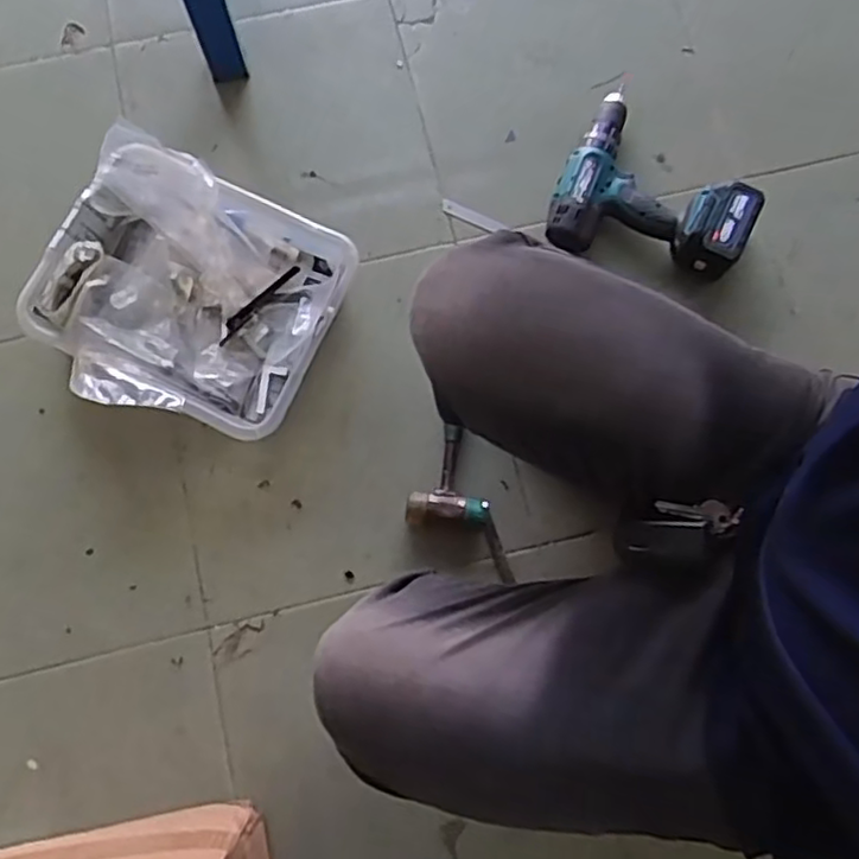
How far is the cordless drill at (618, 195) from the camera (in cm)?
99.9
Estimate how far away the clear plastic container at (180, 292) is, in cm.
94.2
